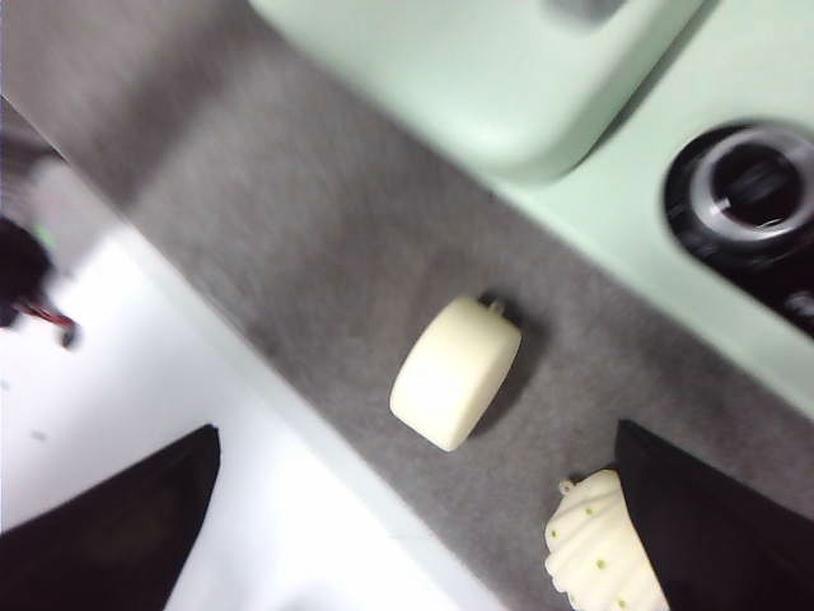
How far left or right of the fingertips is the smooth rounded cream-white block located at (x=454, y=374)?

14 mm to the right

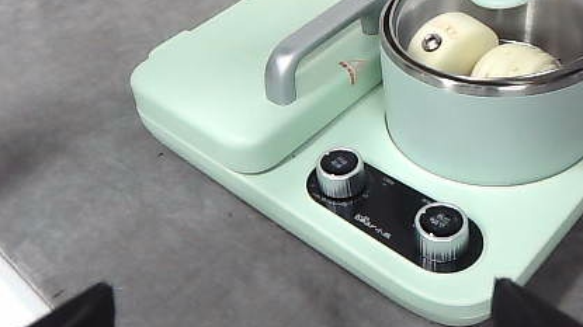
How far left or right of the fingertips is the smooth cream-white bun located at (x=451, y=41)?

104 mm to the right

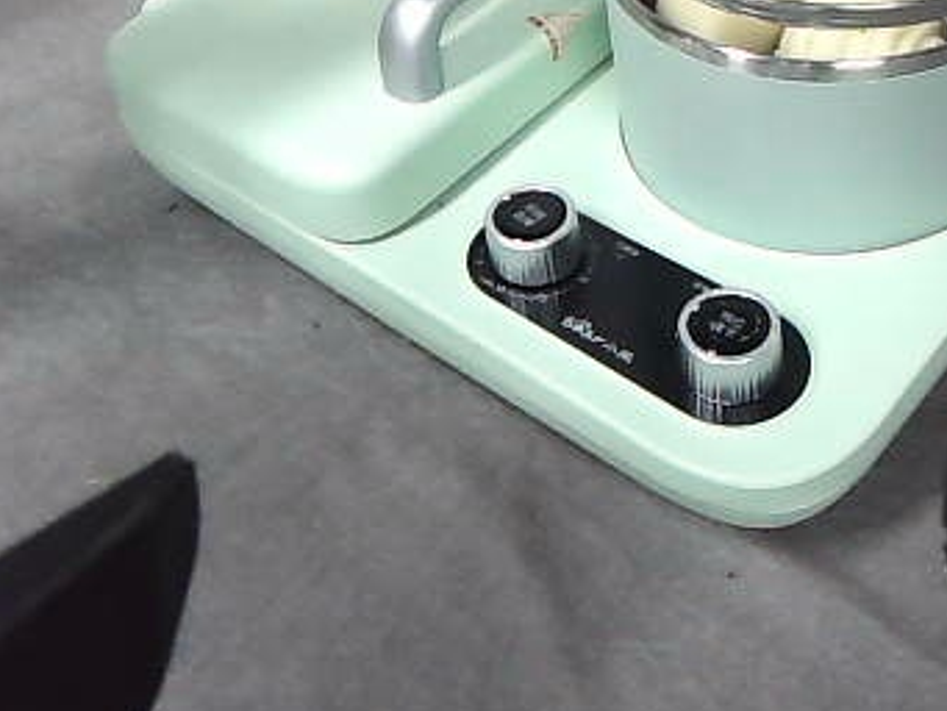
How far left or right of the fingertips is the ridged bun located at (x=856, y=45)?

89 mm to the right

